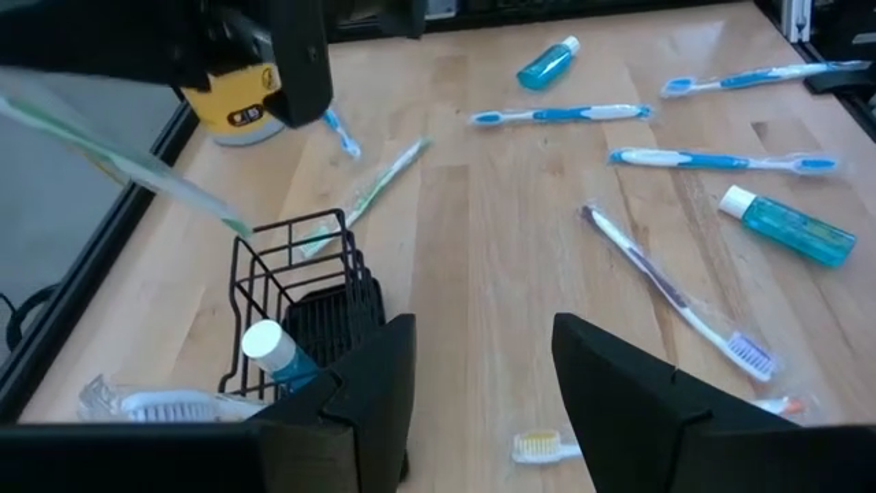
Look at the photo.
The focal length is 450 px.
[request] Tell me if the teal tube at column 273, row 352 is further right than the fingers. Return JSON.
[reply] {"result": false}
